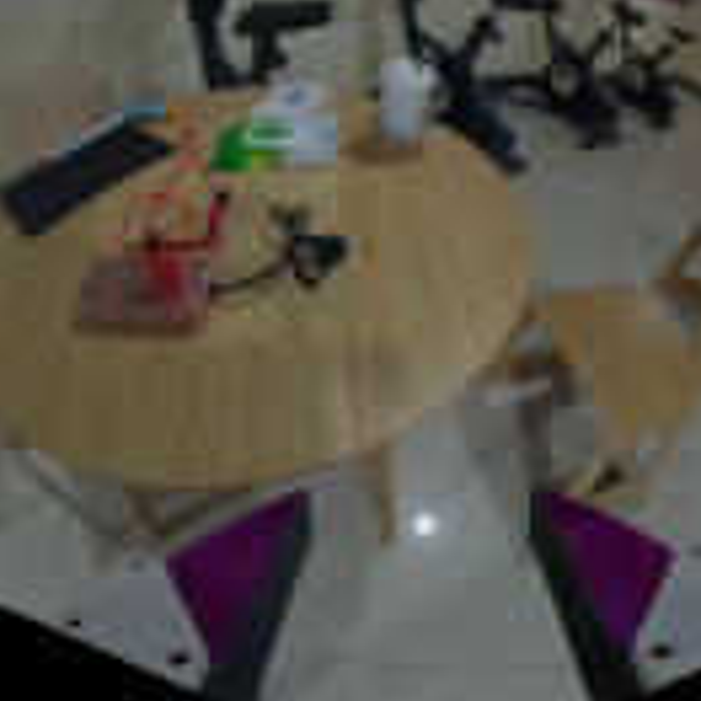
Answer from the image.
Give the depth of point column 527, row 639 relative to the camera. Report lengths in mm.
968 mm.
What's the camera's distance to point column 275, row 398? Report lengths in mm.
438 mm from the camera.
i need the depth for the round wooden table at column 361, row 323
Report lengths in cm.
Maybe 50.1 cm.
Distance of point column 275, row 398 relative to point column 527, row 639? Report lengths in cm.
Estimated: 101.1 cm.
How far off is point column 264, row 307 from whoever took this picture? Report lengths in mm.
511 mm, roughly.
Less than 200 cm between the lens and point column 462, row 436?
yes
